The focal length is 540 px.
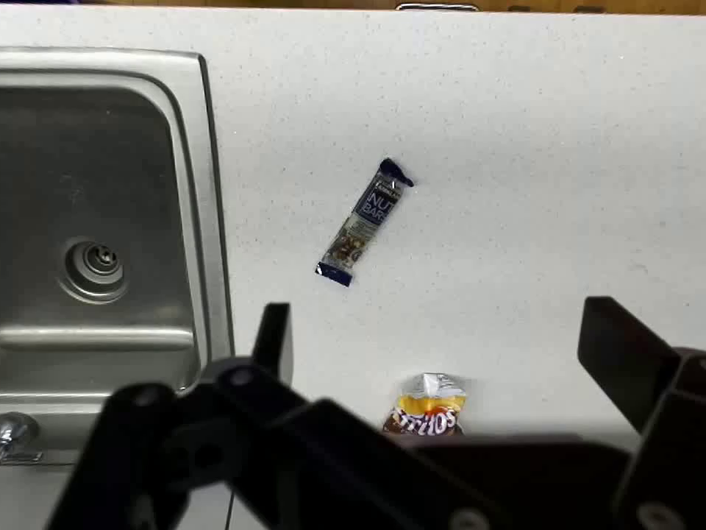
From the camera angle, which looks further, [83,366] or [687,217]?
[83,366]

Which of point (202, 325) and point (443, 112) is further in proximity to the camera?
point (202, 325)

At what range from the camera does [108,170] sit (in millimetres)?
727

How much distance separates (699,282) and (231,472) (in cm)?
76.2

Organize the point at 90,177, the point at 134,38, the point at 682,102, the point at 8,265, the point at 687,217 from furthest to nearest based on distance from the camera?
the point at 8,265
the point at 90,177
the point at 687,217
the point at 682,102
the point at 134,38

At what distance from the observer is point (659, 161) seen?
0.63m

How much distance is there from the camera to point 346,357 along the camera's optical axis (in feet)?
2.41

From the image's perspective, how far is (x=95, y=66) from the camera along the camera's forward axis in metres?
0.55

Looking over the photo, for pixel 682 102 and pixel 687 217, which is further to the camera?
pixel 687 217

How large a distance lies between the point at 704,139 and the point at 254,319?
1.889ft

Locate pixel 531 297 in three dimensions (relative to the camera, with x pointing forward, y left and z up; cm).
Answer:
(70.6, -23.1, -4.2)

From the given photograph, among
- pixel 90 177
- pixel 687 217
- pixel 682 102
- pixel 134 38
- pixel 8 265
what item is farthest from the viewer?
pixel 8 265

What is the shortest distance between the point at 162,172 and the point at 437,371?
1.545 ft

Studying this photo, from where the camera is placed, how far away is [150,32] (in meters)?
0.54

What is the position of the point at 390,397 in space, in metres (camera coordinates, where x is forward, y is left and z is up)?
(0.771, -0.053, -0.190)

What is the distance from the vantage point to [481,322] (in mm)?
721

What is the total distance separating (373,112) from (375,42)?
0.236 feet

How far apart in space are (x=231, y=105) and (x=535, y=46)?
0.33m

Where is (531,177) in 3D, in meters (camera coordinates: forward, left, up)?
(0.631, -0.207, 0.102)

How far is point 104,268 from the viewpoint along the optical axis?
831 mm

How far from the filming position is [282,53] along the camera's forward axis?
552 millimetres

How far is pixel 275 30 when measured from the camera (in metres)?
0.54

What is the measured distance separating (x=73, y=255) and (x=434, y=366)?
0.56 metres
